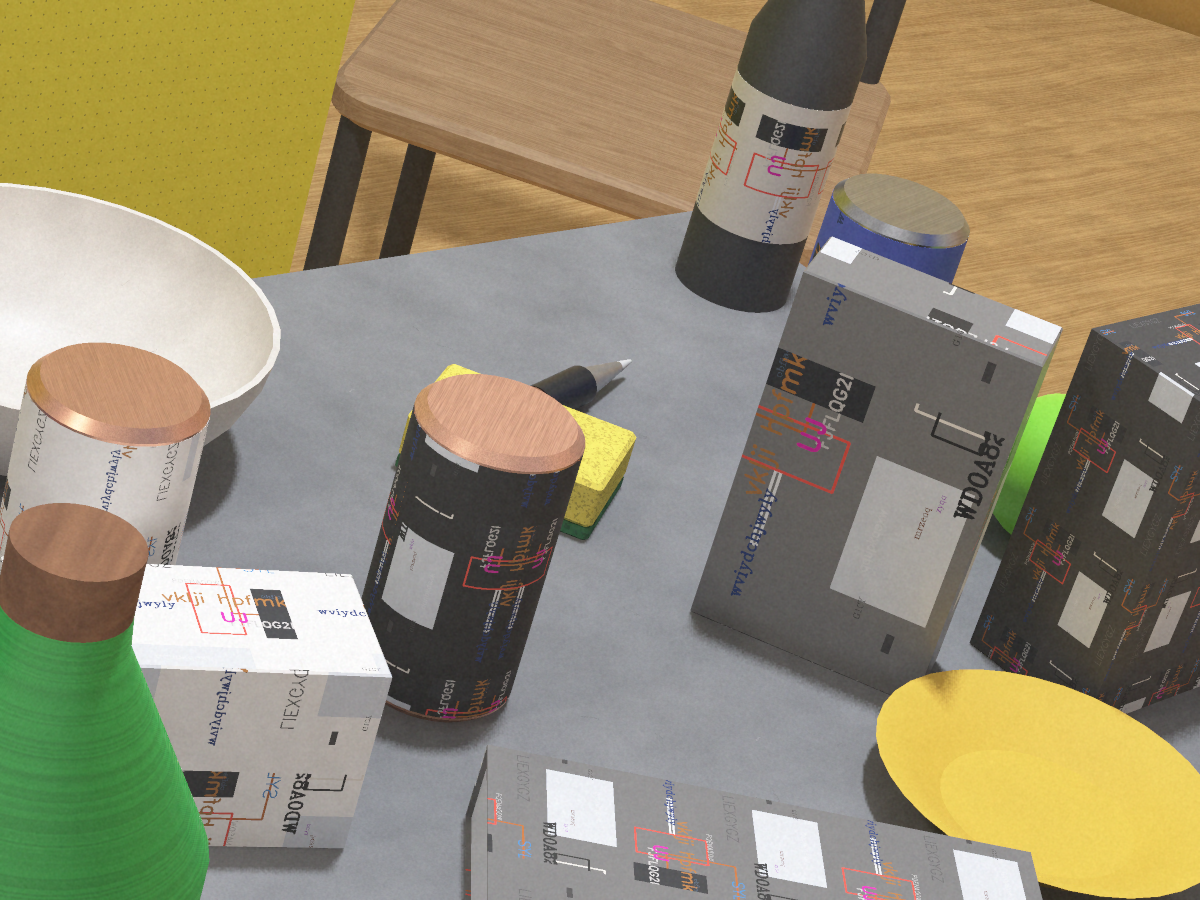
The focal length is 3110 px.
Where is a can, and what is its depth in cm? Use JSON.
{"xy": [469, 542], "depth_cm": 114.9}
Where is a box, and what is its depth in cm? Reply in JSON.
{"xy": [873, 466], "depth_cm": 125.6}
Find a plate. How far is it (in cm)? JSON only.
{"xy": [1046, 780], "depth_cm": 126.4}
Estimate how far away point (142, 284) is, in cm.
135.7
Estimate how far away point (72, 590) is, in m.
0.66
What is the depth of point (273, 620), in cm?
108.3
